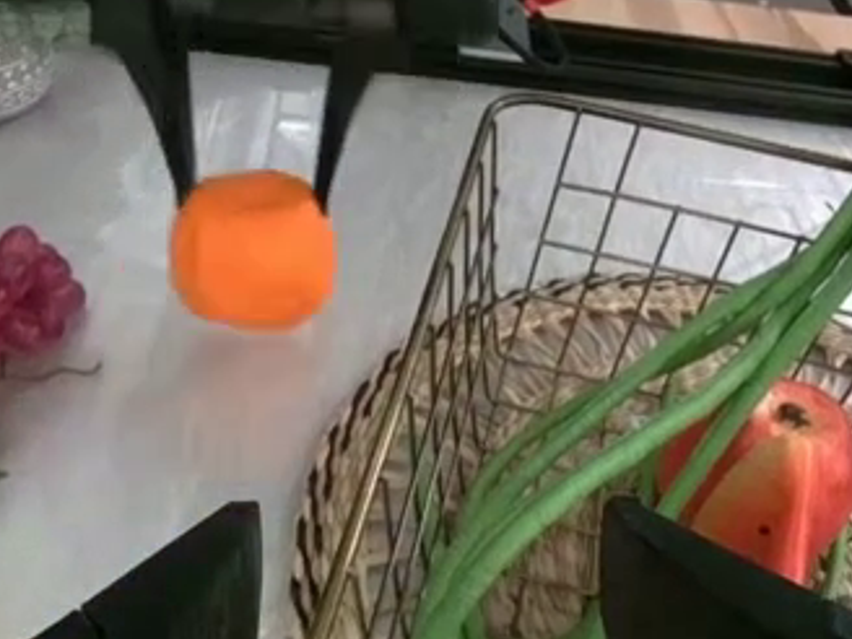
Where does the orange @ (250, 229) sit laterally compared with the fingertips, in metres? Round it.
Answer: left: 0.06
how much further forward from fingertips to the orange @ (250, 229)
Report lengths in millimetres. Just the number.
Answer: 277
